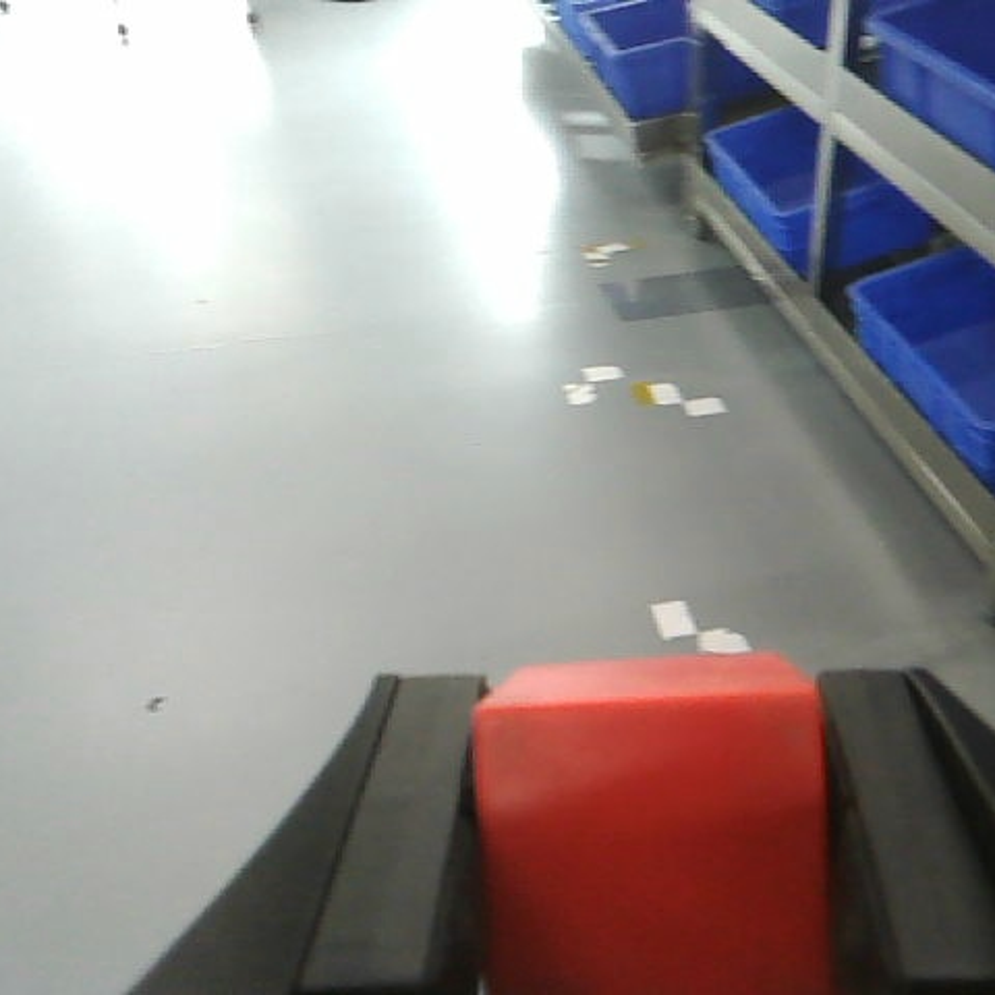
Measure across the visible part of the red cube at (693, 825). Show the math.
Actual size ≈ 3.3 cm
Endpoints: (481, 832), (825, 822)
Size in pixels = √((825 - 481)² + (832 - 822)²) = 344 px
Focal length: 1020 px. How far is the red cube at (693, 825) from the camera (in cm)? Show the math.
Depth = focal length · actual size / size in pixels = 1020 · 3.3 / 344 = 9.8 cm
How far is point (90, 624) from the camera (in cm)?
144.2
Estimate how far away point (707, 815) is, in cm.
9.8
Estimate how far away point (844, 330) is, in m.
1.762
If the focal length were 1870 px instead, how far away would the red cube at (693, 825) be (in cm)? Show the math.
Depth = focal length · actual size / size in pixels = 1870 · 3.3 / 344 = 17.9 cm
